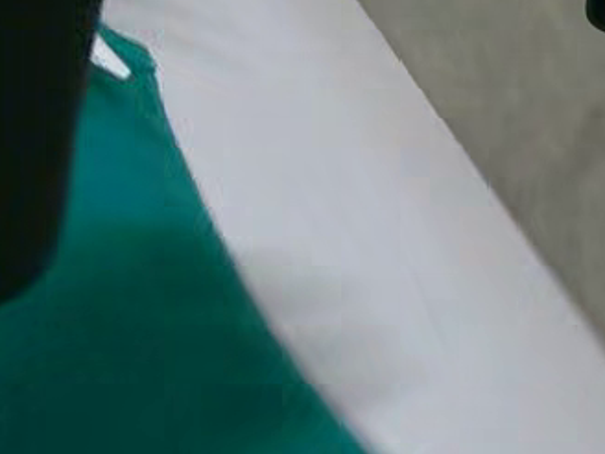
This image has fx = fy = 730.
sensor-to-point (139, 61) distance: 39.8 centimeters
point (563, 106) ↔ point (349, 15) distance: 22.2 centimeters
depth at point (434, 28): 69.8 centimeters
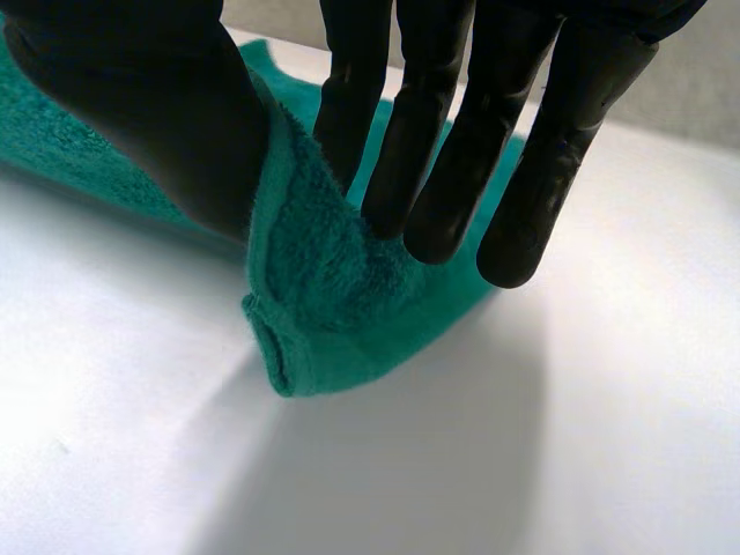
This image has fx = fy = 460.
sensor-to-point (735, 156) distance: 55.9 centimeters
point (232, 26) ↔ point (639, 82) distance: 58.4 centimeters
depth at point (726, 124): 56.4 centimeters
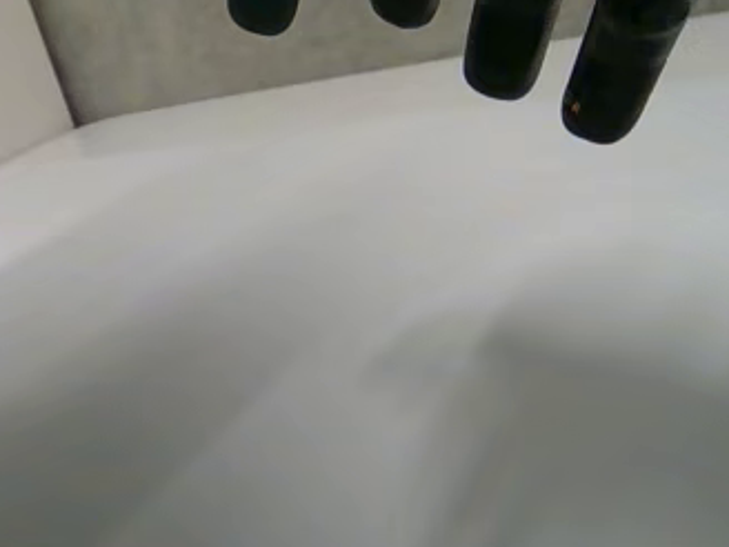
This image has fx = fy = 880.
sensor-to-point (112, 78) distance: 82.8 centimeters
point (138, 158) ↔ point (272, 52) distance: 16.8 centimeters
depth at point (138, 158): 62.7 centimeters
